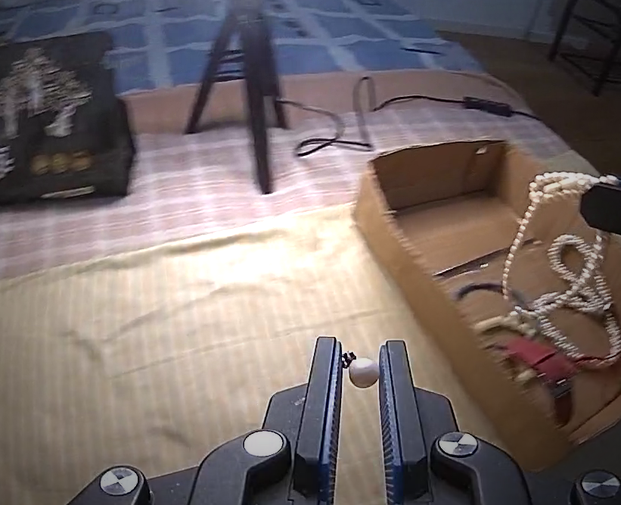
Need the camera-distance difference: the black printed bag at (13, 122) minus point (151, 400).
56 mm
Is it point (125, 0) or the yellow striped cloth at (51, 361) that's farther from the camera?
point (125, 0)
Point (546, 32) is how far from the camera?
1911 mm
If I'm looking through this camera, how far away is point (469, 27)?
1819 mm
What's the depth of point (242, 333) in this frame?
313 mm
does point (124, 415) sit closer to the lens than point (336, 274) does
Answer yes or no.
yes
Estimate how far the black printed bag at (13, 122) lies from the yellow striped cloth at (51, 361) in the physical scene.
203 mm
